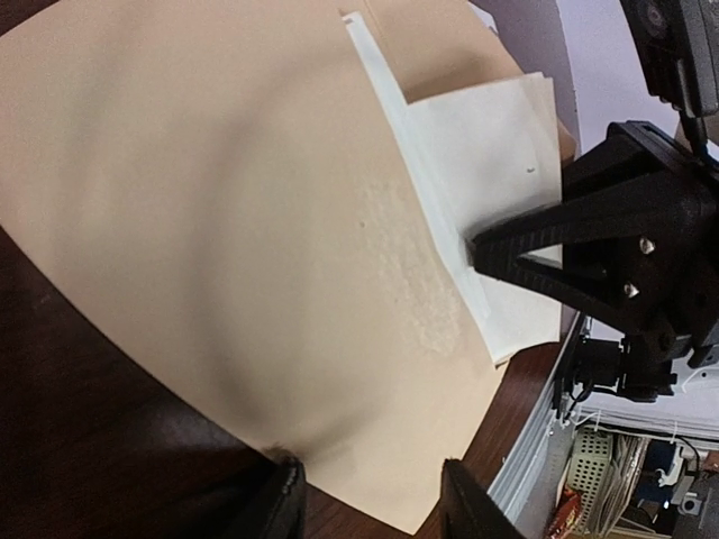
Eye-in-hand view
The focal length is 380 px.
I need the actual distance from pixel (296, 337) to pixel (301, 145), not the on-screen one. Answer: It comes to 0.048 metres.
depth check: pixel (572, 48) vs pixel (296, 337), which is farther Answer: Pixel (572, 48) is deeper.
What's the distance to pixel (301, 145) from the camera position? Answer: 0.089 metres from the camera.
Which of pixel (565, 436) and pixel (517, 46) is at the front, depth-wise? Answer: Pixel (517, 46) is the nearer one.
